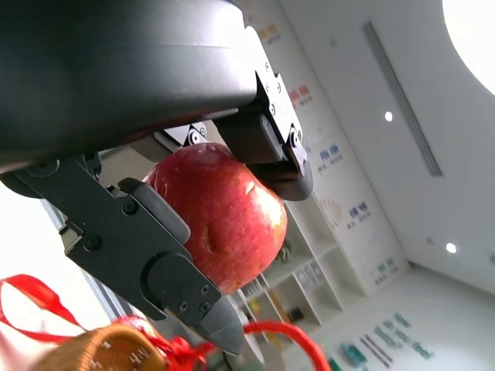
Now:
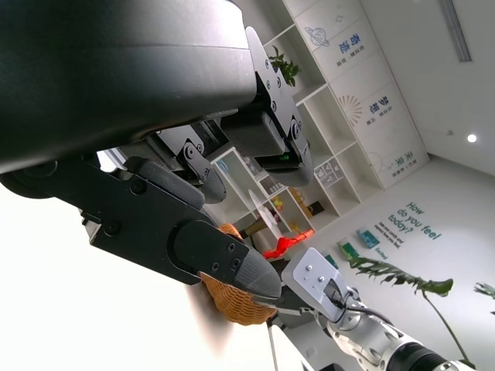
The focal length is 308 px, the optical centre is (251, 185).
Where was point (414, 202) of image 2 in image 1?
[400, 312]
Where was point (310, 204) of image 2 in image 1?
[290, 310]
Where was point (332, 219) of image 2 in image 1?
[314, 329]
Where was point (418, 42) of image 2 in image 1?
[392, 155]
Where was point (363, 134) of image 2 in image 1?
[344, 238]
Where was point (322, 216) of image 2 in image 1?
[303, 324]
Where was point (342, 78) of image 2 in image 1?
[323, 183]
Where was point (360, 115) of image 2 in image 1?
[341, 219]
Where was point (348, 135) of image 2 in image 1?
[329, 238]
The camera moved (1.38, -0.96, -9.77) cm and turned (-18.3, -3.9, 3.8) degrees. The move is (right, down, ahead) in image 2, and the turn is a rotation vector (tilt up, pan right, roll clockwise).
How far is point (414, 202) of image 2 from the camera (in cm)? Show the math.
In image 1: (400, 312)
Lens distortion: small
Corrected for the turn = (400, 312) rotated by (18.3, 3.9, -3.8) degrees = (420, 199)
Shift in x = 420 - 414 = 6 px, too small to triangulate
Estimated depth: about 349.6 cm
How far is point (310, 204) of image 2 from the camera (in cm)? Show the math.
In image 1: (290, 310)
Lens distortion: small
Corrected for the turn = (290, 310) rotated by (18.3, 3.9, -3.8) degrees = (313, 203)
Shift in x = 313 - 310 = 3 px, too small to triangulate
Estimated depth: about 429.9 cm
